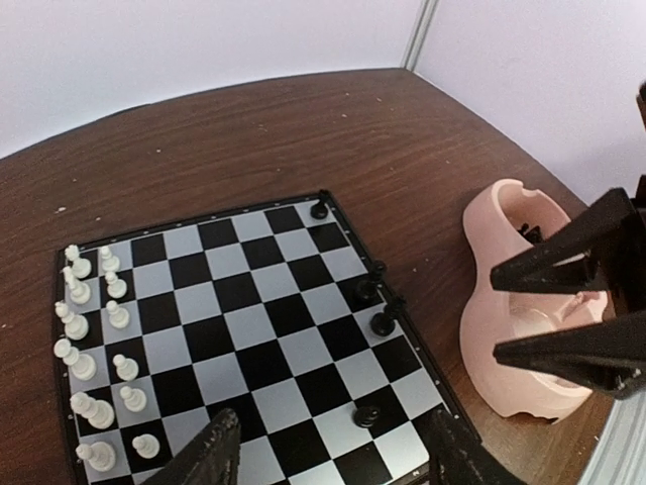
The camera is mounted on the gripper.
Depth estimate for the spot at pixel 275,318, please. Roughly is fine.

0.25m

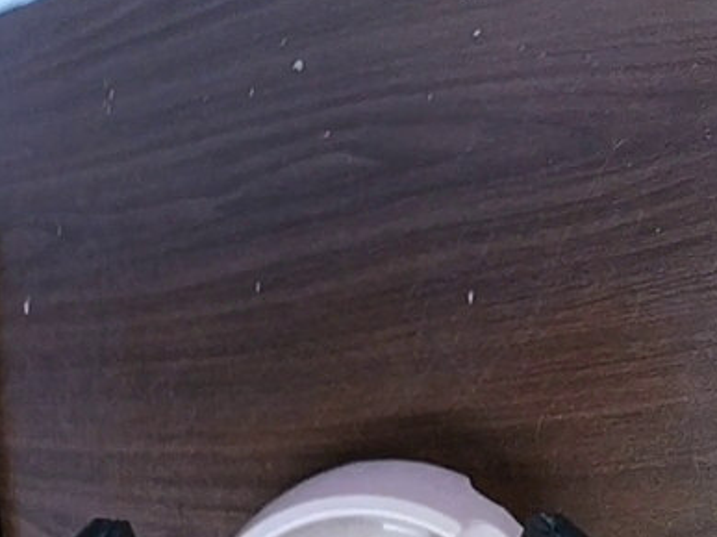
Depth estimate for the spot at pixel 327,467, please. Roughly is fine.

0.28m

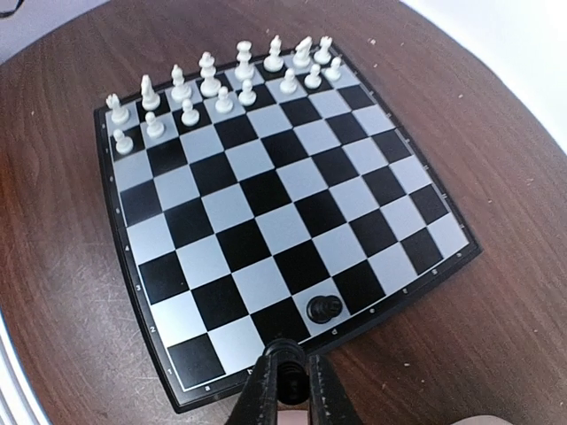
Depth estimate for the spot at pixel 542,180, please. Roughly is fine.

0.30m

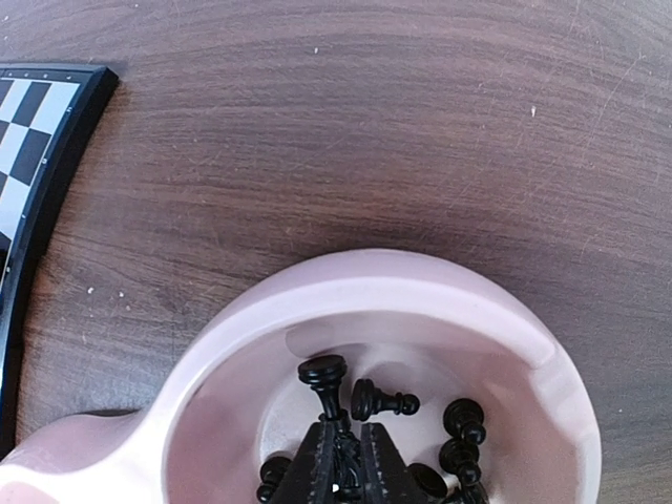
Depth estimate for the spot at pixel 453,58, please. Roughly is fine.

0.15m

